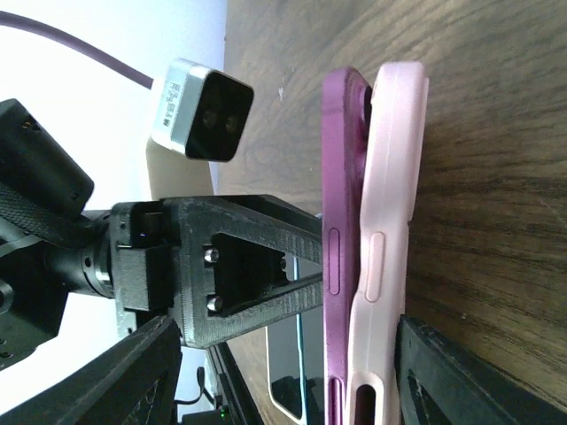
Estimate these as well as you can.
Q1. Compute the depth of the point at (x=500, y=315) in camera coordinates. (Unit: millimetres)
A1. 113 mm.

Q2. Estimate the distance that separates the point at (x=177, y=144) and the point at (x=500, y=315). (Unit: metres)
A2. It's about 0.143 m.

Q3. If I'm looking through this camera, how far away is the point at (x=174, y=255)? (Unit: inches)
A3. Around 5.9 in.

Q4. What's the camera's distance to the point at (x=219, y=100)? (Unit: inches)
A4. 6.5 in, roughly.

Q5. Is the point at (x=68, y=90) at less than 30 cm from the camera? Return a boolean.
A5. false

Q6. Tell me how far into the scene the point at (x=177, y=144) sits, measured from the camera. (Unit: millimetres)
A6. Maybe 157 mm.

